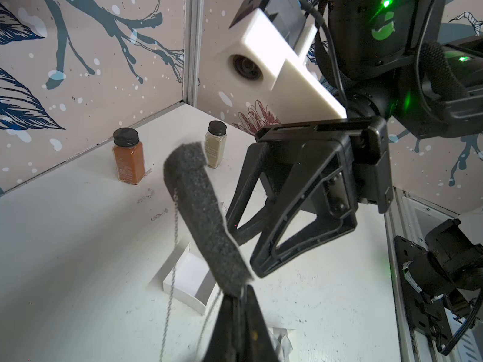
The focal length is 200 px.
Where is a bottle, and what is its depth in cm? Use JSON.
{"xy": [128, 155], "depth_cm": 38.8}
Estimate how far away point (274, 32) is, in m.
0.10
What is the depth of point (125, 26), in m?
0.48
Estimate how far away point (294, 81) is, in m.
0.12
